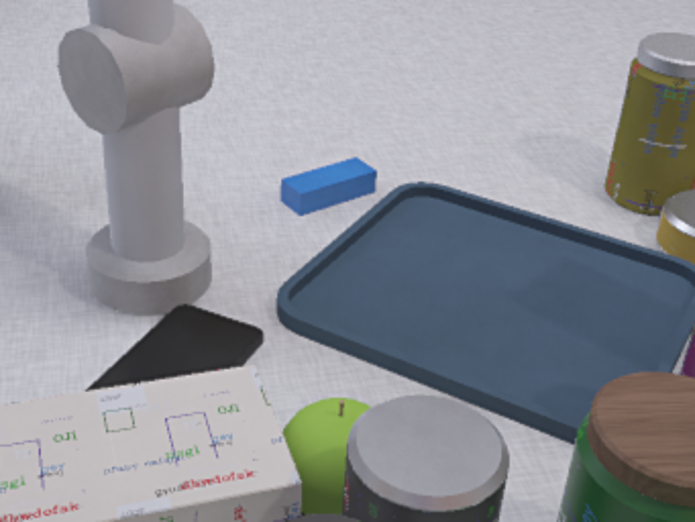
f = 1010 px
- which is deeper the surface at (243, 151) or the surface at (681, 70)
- the surface at (243, 151)
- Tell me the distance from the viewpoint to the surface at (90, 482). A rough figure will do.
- 483 mm
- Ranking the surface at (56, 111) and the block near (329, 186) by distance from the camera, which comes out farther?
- the surface at (56, 111)
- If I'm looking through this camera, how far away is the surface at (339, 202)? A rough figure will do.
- 857 mm
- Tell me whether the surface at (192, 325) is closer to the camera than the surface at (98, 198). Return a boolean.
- true
